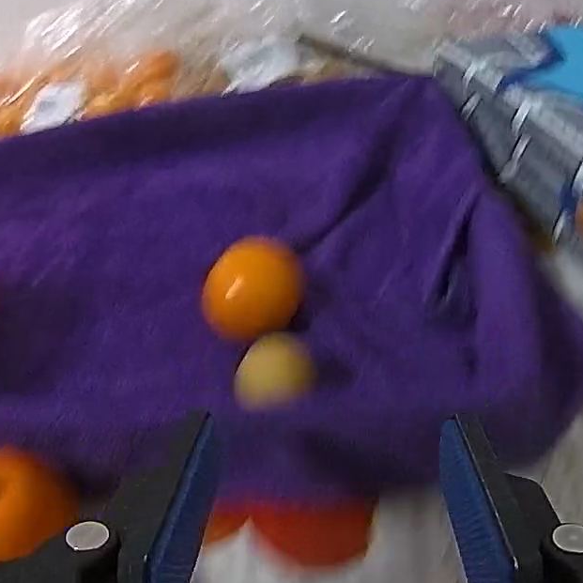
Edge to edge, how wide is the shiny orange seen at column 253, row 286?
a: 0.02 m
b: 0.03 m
b

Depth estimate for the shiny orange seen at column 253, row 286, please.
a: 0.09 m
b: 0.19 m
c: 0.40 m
b

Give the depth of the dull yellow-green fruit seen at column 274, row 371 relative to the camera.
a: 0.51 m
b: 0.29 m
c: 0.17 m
c

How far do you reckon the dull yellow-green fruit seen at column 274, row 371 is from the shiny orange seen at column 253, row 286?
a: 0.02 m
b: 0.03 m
b

